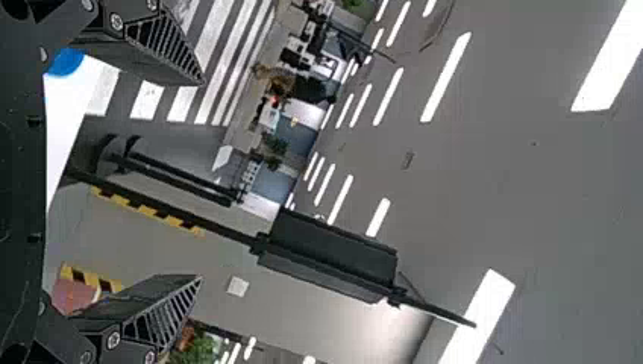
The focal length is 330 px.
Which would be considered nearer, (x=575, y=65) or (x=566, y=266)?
(x=566, y=266)

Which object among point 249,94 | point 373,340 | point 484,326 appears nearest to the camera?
point 484,326

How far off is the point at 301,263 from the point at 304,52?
847.1 centimetres

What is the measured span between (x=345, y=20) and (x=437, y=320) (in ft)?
41.74

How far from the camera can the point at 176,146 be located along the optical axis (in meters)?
3.62

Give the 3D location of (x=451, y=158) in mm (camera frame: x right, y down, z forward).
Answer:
(1344, -232, 3411)

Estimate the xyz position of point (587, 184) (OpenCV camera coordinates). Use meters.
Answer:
(1.501, 0.020, 1.835)

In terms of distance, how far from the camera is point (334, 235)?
5.745 ft

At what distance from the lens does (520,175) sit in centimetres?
236.1

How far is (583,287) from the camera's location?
1627 mm

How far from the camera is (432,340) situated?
2.49 meters

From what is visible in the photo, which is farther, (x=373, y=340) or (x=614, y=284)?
(x=373, y=340)

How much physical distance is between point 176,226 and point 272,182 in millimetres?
11299

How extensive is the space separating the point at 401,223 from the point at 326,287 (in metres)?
2.21

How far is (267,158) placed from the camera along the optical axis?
13.45 metres

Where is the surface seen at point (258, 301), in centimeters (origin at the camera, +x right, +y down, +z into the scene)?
(-46.1, 87.7, 238.1)

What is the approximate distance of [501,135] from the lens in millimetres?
2777

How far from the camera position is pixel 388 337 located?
2.54m

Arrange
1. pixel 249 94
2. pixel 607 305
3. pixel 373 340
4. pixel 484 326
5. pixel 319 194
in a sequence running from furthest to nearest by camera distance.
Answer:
pixel 319 194
pixel 249 94
pixel 373 340
pixel 484 326
pixel 607 305

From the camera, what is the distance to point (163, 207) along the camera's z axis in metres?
1.53

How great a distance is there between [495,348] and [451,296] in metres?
0.59

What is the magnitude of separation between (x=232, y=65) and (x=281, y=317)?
3.47 metres

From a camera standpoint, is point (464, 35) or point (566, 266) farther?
point (464, 35)
